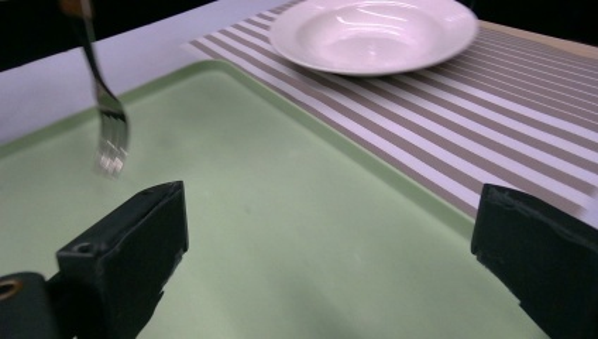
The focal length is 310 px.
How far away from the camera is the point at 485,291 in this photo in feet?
0.522

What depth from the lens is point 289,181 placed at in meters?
0.226

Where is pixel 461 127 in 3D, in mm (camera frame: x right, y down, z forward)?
(133, -34, 249)

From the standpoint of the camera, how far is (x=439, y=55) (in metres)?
0.268

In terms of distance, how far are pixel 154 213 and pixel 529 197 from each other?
9.1 centimetres

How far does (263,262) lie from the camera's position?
0.185 metres

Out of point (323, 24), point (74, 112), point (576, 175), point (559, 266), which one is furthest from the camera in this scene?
point (323, 24)

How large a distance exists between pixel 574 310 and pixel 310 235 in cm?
14.0

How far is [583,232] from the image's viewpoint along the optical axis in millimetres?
62

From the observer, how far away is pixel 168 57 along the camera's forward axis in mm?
397

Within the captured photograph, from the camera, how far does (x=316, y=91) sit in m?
0.307

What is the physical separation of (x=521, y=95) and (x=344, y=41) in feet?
0.623

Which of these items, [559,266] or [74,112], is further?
[74,112]

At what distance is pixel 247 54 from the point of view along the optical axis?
14.95 inches

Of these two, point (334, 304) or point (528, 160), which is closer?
point (334, 304)

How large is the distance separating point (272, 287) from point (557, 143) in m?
0.233

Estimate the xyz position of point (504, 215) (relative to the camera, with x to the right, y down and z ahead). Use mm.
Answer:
(52, 12, 77)

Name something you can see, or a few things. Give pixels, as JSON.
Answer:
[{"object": "metal tines", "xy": [112, 130]}]
